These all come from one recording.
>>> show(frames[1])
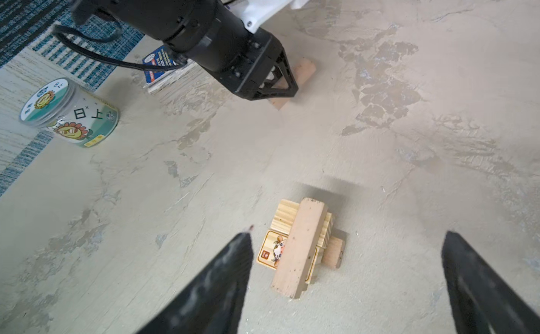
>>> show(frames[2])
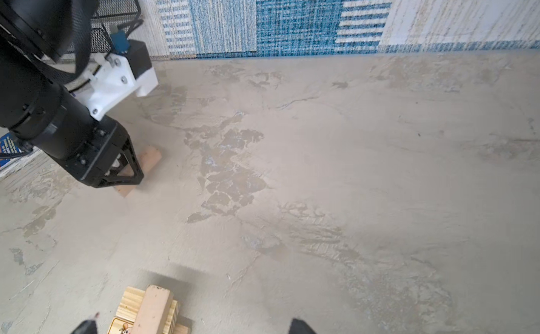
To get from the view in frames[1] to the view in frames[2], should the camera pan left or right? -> right
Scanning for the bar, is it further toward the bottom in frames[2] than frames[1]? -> yes
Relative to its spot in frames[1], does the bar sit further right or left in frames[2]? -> left
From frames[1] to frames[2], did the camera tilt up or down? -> up
